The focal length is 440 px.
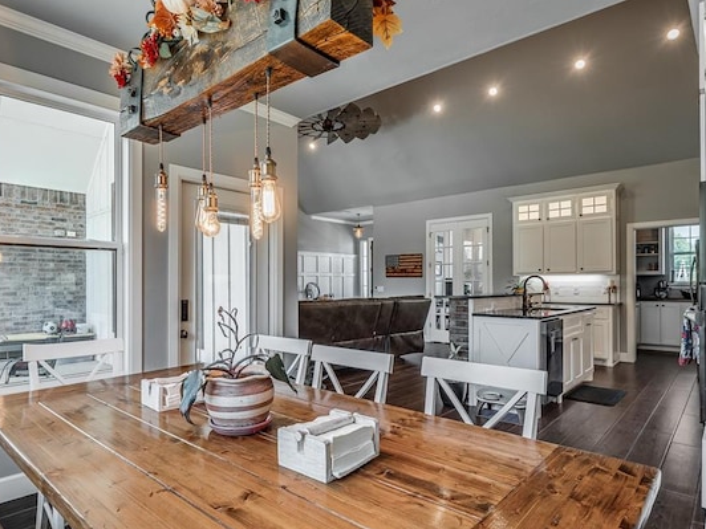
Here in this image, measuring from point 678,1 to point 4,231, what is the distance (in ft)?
21.6

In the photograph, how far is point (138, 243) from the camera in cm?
293

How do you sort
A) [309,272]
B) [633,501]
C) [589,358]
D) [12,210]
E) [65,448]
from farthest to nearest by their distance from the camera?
[309,272] > [589,358] > [12,210] > [65,448] > [633,501]

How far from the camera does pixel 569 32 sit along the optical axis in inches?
226

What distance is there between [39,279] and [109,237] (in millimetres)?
495

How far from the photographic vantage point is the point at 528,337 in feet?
13.5

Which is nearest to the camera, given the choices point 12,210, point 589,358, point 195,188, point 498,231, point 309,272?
point 12,210

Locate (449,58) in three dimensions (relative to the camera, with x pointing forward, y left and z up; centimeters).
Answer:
(320, -67, 144)

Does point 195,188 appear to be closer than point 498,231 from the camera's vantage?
Yes

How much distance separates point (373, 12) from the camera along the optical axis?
1.25 meters

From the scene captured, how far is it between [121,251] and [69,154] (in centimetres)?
69

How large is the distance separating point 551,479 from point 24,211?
9.80 feet

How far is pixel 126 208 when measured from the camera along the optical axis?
9.59 ft

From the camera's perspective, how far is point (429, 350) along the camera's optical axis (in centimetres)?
787

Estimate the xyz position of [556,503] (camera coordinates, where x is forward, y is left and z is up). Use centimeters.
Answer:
(104, -47, -55)

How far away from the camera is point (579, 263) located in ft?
23.7

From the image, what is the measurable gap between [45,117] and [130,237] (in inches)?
35.0

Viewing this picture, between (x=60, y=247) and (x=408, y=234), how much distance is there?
25.1ft

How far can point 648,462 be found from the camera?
3094 mm

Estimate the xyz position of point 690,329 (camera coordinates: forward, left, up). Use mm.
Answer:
(4246, -3077, -600)

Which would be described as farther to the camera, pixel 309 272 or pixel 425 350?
pixel 309 272

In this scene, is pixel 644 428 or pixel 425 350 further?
pixel 425 350

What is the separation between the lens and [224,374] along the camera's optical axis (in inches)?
60.2
